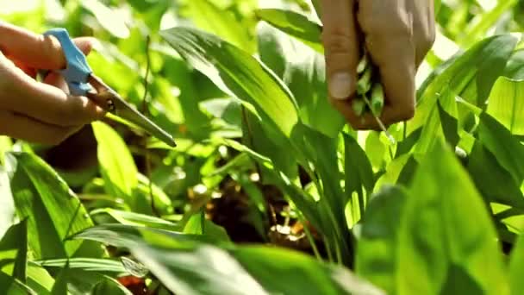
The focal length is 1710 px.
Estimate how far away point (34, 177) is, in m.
1.459
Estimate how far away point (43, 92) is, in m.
1.319
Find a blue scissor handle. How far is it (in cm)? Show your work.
Position in the image: (73, 63)
Endpoints: (59, 28), (84, 94)
Span in pixels = sqrt((84 - 59)**2 + (94 - 28)**2) = 71 px
True span ~ 5.8 cm
Distance = focal length * true span / span in pixels = 1710 * 5.8 / 71 = 139.7 cm
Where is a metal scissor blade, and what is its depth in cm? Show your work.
Position in the image: (127, 111)
Endpoints: (90, 82), (175, 146)
Span in pixels = sqrt((175 - 90)**2 + (146 - 82)**2) = 106 px
True span ~ 8.7 cm
Distance = focal length * true span / span in pixels = 1710 * 8.7 / 106 = 140.3 cm
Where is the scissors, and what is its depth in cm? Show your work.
Position in the image: (99, 90)
Endpoints: (44, 34), (173, 147)
Span in pixels = sqrt((173 - 44)**2 + (147 - 34)**2) = 171 px
True span ~ 13.9 cm
Distance = focal length * true span / span in pixels = 1710 * 13.9 / 171 = 139.0 cm
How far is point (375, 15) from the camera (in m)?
1.226
